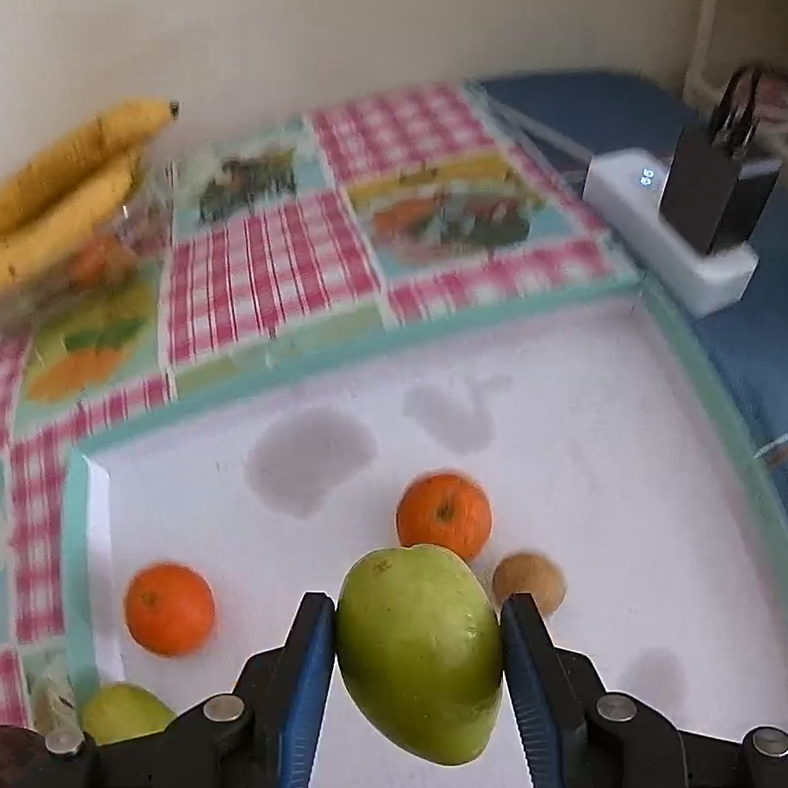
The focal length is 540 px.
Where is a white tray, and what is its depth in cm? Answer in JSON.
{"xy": [572, 412], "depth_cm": 23.6}
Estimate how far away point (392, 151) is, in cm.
34.3
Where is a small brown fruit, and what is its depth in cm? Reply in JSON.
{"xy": [533, 574], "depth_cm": 18.8}
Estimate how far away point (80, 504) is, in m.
0.224
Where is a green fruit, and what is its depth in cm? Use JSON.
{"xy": [417, 621], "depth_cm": 11.1}
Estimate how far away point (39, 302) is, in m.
0.301
